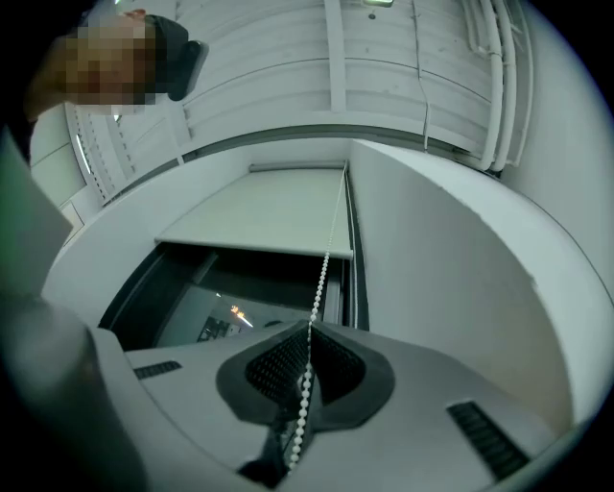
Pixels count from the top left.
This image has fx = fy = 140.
The distance from the camera to the point at (255,209) comes out to fifty-four centimetres.
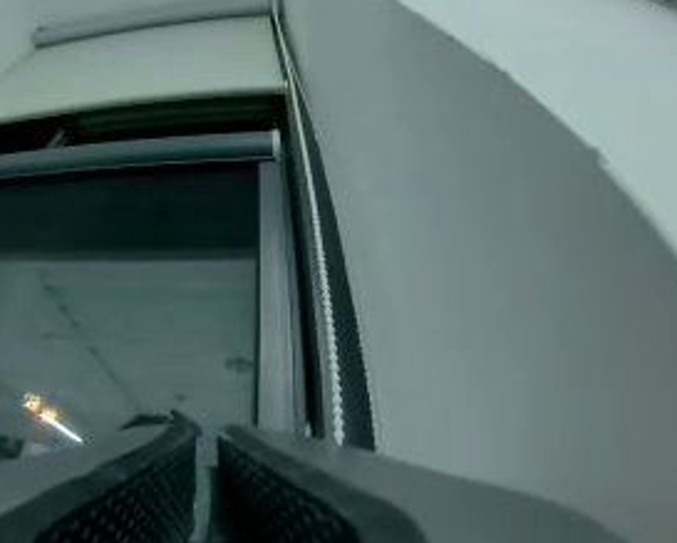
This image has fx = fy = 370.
The distance from the camera to the roller blind located at (142,70) comes out to sixty-one centimetres.
